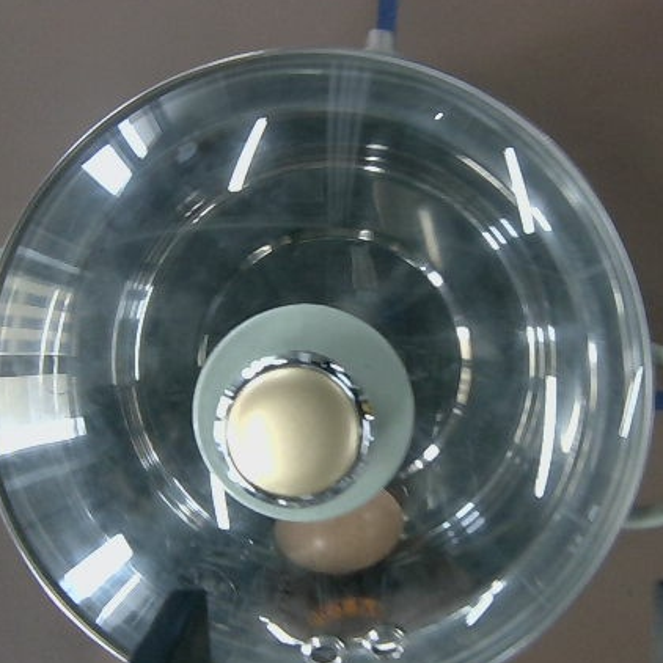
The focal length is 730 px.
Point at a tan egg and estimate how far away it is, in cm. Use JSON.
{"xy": [340, 533], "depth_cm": 32.1}
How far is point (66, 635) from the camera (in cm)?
40.6
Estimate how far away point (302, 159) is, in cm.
30.4
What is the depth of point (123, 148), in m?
0.256
